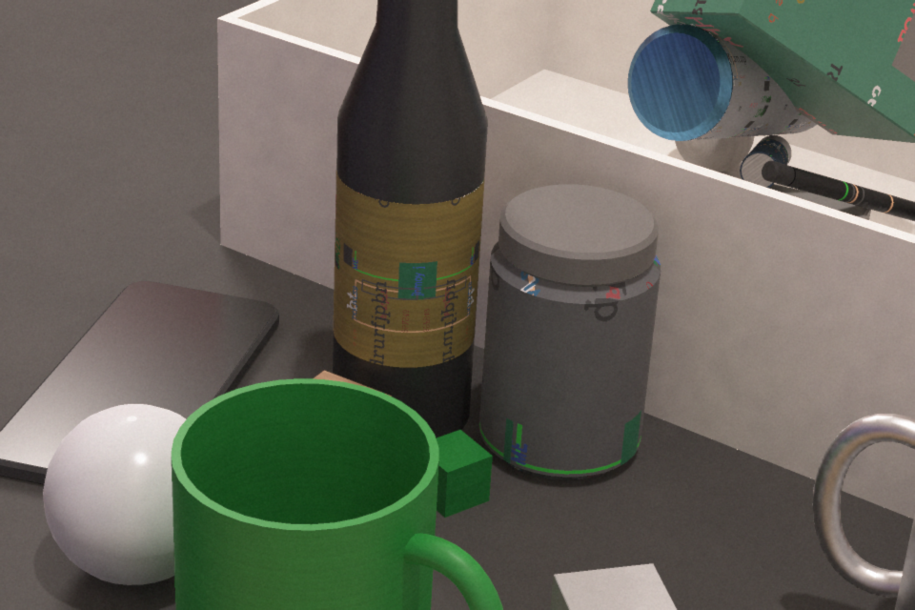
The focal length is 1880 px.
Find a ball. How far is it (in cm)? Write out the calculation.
Pixel: (115, 494)
Opposite edges: (105, 581), (117, 406)
Apparent size = √((117 − 105)² + (581 − 406)²) = 175 px
True size ≈ 6.3 cm
Depth = focal length × true size / apparent size = 1880 × 6.3 / 175 = 67.7 cm
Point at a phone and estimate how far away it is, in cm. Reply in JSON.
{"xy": [139, 365], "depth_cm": 82.2}
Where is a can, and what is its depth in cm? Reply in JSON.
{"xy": [705, 90], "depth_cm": 84.5}
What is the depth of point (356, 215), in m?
0.745
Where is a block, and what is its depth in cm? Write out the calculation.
Pixel: (461, 474)
Opposite edges: (463, 433), (464, 509)
Apparent size = √((464 − 463)² + (509 − 433)²) = 76 px
True size ≈ 3.1 cm
Depth = focal length × true size / apparent size = 1880 × 3.1 / 76 = 76.7 cm
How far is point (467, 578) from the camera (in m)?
0.582
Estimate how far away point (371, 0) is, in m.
0.969
